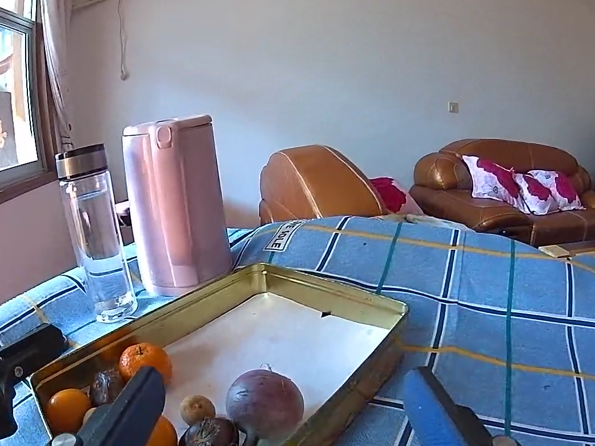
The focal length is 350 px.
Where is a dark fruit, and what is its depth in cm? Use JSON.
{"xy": [209, 444], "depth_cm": 19.4}
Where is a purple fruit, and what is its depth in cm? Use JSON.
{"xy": [265, 403], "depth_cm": 20.8}
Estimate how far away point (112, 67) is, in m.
1.949
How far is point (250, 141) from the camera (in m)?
2.359
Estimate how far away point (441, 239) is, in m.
0.410
